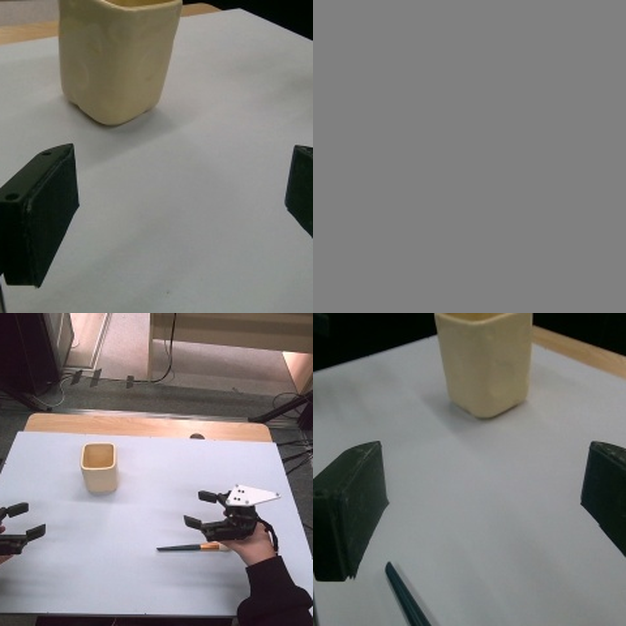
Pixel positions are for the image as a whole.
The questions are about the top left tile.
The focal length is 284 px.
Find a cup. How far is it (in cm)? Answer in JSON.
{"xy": [116, 59], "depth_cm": 21.8}
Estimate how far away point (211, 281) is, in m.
0.183
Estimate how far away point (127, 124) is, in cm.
28.2
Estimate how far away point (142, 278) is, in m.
0.175
